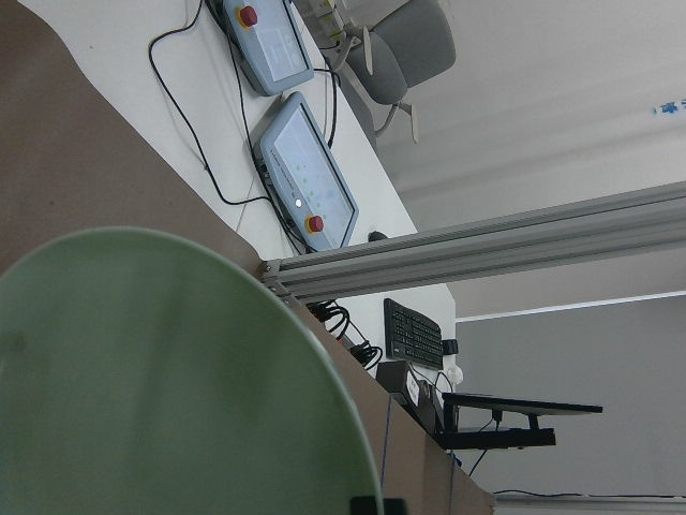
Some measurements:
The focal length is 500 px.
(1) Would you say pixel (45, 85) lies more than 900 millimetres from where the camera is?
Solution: Nope
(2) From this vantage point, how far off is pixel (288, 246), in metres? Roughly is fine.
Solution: Its depth is about 0.89 metres.
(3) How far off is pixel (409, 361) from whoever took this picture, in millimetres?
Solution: It's roughly 1325 millimetres from the lens.
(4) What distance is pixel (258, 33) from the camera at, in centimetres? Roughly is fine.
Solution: 86 centimetres from the camera.
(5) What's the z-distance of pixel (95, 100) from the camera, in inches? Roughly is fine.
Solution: The depth is 17 inches.
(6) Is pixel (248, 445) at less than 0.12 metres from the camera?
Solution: Nope
